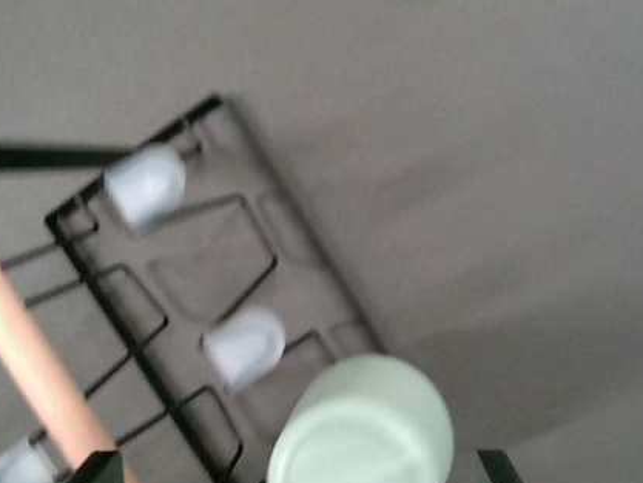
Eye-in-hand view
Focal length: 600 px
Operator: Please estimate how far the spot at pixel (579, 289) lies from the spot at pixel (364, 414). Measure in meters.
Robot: 0.195
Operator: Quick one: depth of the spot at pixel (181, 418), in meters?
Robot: 0.363
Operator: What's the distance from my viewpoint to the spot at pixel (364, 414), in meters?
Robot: 0.188
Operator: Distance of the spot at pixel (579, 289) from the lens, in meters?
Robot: 0.330
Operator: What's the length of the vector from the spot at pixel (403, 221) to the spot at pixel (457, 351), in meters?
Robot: 0.081
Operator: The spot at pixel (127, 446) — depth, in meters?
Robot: 0.371
